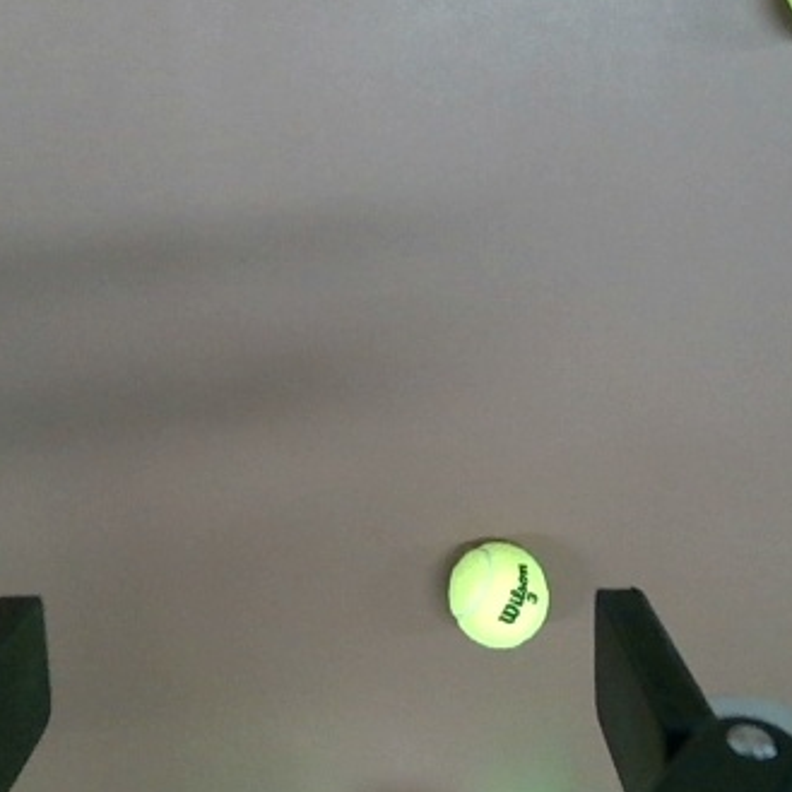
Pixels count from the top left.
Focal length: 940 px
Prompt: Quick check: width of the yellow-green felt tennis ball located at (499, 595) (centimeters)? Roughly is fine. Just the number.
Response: 7

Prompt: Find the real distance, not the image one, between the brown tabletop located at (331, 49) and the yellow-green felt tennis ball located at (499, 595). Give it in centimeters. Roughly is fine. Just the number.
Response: 37

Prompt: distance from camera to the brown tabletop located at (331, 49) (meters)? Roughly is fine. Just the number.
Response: 0.60

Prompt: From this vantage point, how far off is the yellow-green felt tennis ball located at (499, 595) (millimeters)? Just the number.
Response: 609

